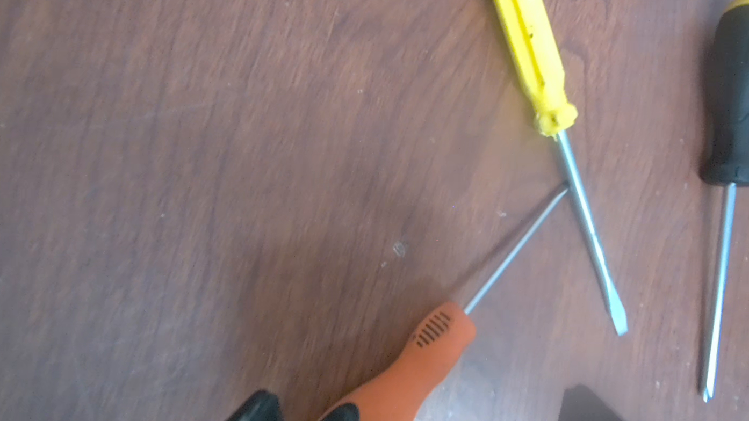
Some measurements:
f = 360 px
### Forward distance along the approach axis, fingertips to the thin steel shaft located at (x=516, y=248)?
[1] 8.9 cm [2] 4.3 cm [3] 6.2 cm [4] 3.0 cm
[3] 6.2 cm

### The thin steel shaft located at (x=516, y=248): how far above or below the gripper axis, as the wrist camera sees it? In cm, please.
Up by 0.1 cm

